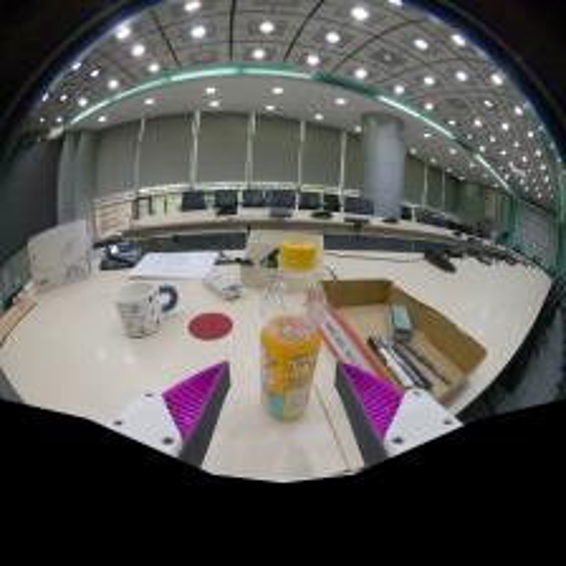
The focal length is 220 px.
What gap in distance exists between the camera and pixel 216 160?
14.695 ft

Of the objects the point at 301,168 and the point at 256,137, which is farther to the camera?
the point at 301,168

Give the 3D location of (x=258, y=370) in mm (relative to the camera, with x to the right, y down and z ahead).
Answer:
(-37, 135, 320)

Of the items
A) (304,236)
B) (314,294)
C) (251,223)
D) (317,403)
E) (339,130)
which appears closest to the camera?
(314,294)

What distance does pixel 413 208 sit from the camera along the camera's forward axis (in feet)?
21.743

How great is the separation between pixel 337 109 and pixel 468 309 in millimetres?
4967

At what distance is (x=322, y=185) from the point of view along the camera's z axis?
566.8 centimetres

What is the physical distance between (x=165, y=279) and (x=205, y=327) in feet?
1.003

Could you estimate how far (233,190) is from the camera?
4.535 metres

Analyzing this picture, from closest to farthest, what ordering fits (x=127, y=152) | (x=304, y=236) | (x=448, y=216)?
(x=304, y=236) < (x=127, y=152) < (x=448, y=216)

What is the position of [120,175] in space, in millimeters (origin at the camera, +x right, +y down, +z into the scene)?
(-3883, -2539, 3648)

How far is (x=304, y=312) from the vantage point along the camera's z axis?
17.8 cm

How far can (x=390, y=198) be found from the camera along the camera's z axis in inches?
152.16

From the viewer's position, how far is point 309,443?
205 mm

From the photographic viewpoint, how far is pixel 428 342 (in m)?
0.373

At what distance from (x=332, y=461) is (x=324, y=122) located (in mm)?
6359

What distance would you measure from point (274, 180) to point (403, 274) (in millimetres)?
5170

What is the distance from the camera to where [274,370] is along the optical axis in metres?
0.201

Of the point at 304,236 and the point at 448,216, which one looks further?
the point at 448,216

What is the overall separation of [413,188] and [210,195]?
6720 millimetres

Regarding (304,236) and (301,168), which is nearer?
(304,236)

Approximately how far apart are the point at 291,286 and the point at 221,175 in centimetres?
538.7

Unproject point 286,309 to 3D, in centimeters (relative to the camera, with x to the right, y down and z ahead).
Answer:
(0.3, 2.2, 17.8)
